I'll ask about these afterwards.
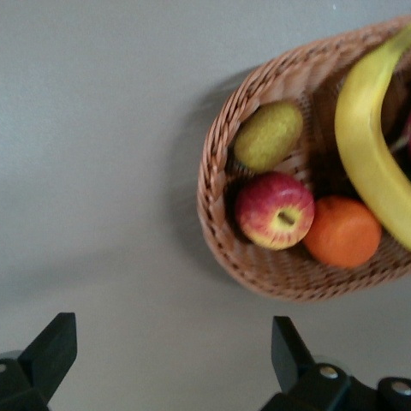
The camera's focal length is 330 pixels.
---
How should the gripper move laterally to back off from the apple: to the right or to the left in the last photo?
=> left
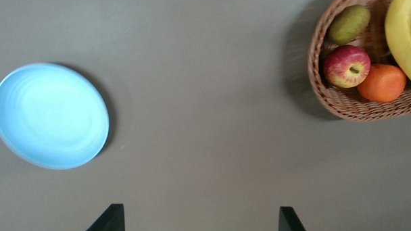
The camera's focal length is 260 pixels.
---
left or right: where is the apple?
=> right
